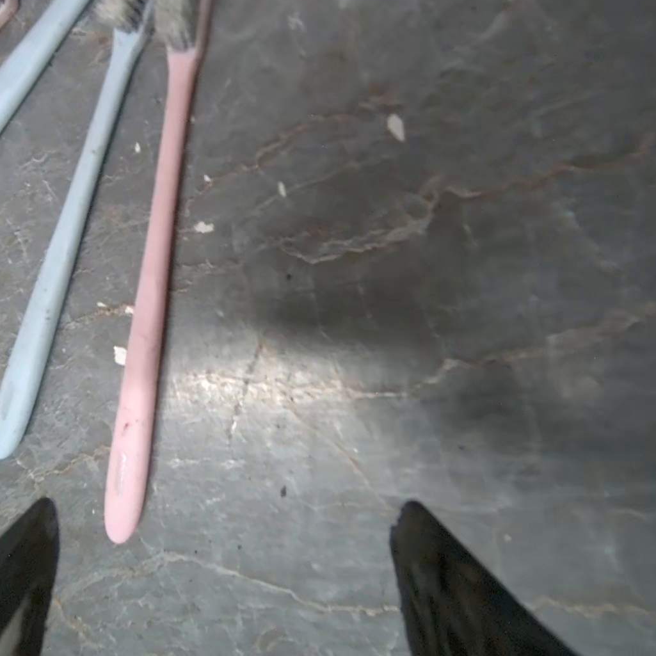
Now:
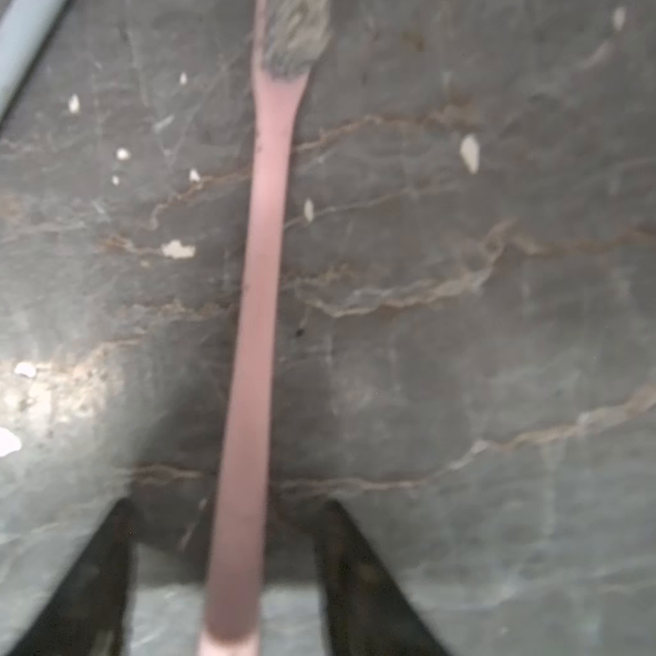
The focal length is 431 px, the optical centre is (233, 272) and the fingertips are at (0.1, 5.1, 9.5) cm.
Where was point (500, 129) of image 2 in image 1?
[418, 104]
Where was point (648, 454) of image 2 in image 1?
[636, 375]
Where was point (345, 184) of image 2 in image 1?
[304, 167]
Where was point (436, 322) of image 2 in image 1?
[392, 262]
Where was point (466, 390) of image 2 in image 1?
[429, 316]
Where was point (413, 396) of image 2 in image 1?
[382, 322]
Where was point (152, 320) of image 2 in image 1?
[194, 275]
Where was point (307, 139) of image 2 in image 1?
[272, 141]
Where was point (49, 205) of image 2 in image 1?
[131, 209]
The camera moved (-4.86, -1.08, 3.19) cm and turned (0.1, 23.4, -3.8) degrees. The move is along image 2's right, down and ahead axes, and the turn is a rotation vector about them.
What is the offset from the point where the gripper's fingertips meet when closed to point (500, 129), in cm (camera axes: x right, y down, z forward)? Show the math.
Match in image 1: (418, 104)
Lens distortion: small
With the camera's turn undone = (418, 104) rotated by (-0.1, -23.4, 3.8) degrees = (241, 125)
Shift in x = 241 - 500 = -259 px
Pixels from centre = 241 - 233 = 8 px
Depth = (focal length · move right - pixels from centre · move ahead) / shift = (431 · (-4.86) - 8 · 3.19) / (-259) = (-2094.66 - 25.52) / (-259) = -2120.18 / (-259) = 8.2 cm
Right of the camera ≈ 5.1 cm
Down from the camera ≈ -2.5 cm
Offset = (right, down, depth) - fingertips = (5.1, -2.5, 8.2) - (0.1, 5.1, 9.5) = (5.0, -7.6, -1.3) cm
If I closed now, would that point be between the fingertips? no
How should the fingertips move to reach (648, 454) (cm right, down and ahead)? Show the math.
Match in image 1: (636, 375)
Lens distortion: small
With the camera's turn undone = (636, 375) rotated by (-0.1, -23.4, 3.8) degrees = (382, 368)
Shift in x = 382 - 648 = -266 px
Pixels from centre = 382 - 233 = 149 px
Depth = (focal length · move right - pixels from centre · move ahead) / shift = (431 · (-4.86) - 149 · 3.19) / (-266) = (-2094.66 - 475.31) / (-266) = -2569.97 / (-266) = 9.7 cm
Right of the camera ≈ 9.4 cm
Down from the camera ≈ 3.8 cm
Offset = (right, down, depth) - fingertips = (9.4, 3.8, 9.7) - (0.1, 5.1, 9.5) = (9.3, -1.3, 0.2) cm
If I closed now, would that point be between the fingertips? no
